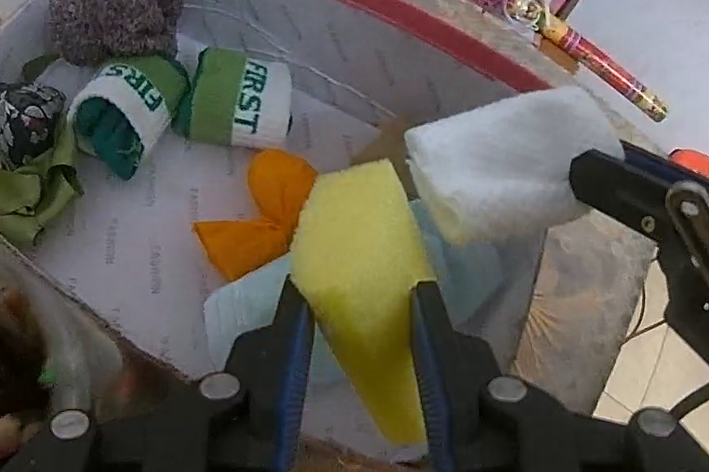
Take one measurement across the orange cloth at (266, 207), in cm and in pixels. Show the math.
Real size ≈ 6.2 cm
Edges: (215, 266), (307, 162)
Size in the image = √((307 - 215)² + (266 - 162)²) = 139 px
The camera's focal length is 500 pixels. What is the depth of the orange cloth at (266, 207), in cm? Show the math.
Depth = focal length × real size / size in the image = 500 × 6.2 / 139 = 22.3 cm
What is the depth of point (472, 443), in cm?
7.0
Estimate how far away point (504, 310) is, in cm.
19.7
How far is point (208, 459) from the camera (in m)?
0.063
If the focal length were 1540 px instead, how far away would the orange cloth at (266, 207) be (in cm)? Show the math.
Depth = focal length × real size / size in the image = 1540 × 6.2 / 139 = 68.7 cm
